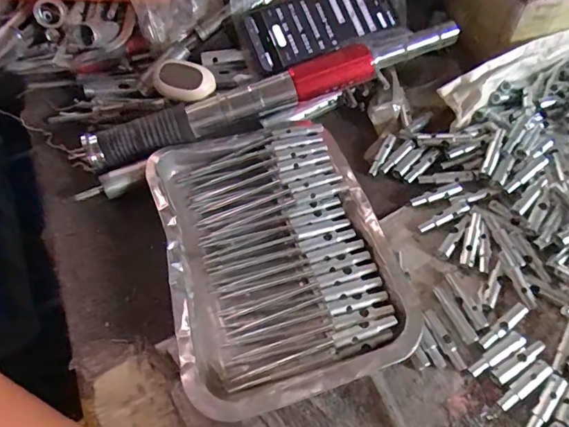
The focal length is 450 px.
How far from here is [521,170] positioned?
0.420 metres

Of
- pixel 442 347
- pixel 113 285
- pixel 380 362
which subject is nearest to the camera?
pixel 380 362

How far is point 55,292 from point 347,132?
1.401 feet

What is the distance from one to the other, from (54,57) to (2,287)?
27.4 centimetres

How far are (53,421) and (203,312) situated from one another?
0.126 metres

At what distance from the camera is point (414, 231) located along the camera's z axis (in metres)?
0.413

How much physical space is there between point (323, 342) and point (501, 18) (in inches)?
15.74

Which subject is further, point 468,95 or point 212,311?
point 468,95

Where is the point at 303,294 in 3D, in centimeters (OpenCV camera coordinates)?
(1.5, 6.7, 36.8)

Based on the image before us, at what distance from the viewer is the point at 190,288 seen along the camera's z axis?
370 millimetres

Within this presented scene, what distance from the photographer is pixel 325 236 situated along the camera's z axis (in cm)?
39.2

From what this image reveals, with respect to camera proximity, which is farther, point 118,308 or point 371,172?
point 371,172

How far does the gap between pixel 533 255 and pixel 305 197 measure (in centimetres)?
20.3

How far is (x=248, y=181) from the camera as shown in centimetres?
42.3

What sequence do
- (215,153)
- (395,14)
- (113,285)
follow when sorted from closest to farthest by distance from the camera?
1. (113,285)
2. (215,153)
3. (395,14)

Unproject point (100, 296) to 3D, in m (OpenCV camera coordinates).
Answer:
(-0.160, 0.072, 0.388)

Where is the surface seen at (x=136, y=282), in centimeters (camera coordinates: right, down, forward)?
(-13.1, 6.1, 39.5)

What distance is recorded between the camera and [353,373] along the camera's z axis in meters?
0.314

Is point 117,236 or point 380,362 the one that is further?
point 117,236

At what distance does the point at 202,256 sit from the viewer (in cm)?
39.7

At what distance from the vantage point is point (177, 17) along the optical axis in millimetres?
532

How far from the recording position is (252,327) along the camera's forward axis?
35.8 cm

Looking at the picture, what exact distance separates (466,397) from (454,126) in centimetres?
25.9
